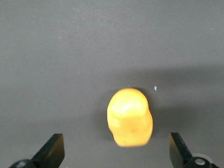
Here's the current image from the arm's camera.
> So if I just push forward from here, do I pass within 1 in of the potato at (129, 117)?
Yep
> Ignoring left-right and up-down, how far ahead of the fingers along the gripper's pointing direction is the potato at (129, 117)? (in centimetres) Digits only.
5.4
